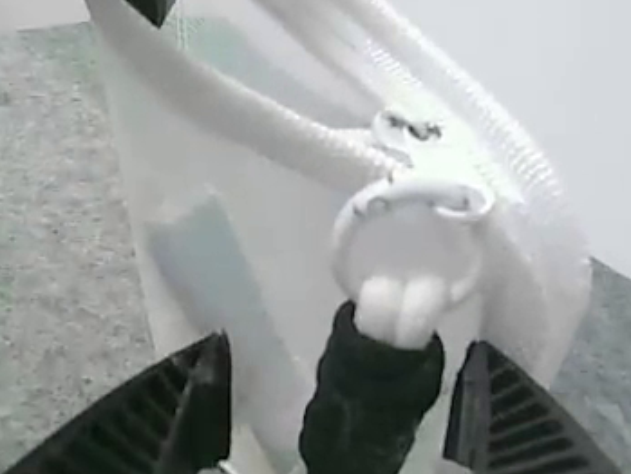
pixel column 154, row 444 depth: 10.3 centimetres
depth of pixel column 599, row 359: 41.2 centimetres
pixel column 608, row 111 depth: 46.6 centimetres
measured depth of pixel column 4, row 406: 30.1 centimetres
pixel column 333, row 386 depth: 12.0 centimetres
